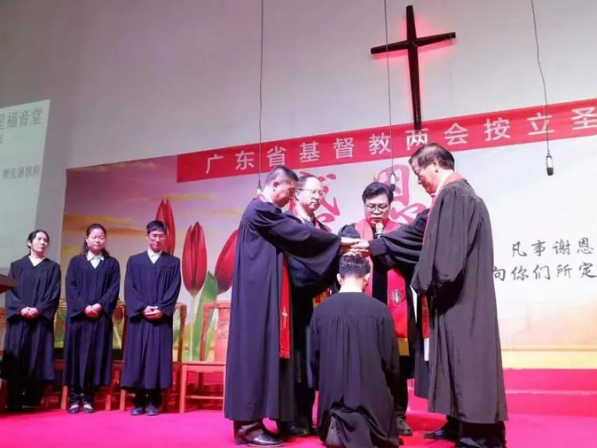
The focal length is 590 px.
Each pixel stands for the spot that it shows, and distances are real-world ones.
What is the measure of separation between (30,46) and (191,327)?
4.45 m

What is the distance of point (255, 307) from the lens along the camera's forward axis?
3.01 m

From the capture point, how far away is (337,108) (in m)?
5.98

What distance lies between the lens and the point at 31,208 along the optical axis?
6898mm

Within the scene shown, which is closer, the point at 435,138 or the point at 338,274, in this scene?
the point at 338,274

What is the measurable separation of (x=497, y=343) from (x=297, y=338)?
117cm

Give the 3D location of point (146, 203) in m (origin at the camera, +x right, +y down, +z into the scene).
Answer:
(-1.70, -0.23, 6.58)

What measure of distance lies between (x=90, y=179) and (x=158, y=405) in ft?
11.2

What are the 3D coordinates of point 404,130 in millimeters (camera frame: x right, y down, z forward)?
(1021, -893, 5608)

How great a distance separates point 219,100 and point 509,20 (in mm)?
3113

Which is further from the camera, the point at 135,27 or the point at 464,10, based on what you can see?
the point at 135,27

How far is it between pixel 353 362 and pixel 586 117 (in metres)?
3.52

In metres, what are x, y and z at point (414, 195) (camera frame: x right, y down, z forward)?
(1.08, -0.26, 5.41)

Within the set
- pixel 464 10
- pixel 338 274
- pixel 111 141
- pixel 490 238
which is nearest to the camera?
pixel 490 238

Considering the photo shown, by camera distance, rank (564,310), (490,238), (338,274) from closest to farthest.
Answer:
1. (490,238)
2. (338,274)
3. (564,310)

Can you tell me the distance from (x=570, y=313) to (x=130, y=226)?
4567 mm

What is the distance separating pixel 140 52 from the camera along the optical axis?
23.3 feet

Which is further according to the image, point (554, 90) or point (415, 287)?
point (554, 90)

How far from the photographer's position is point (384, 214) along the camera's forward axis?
3.84 meters

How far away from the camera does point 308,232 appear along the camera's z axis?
3043mm

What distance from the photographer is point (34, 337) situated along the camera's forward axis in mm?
4914

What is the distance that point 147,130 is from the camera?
6835 millimetres

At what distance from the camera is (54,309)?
5.05 m
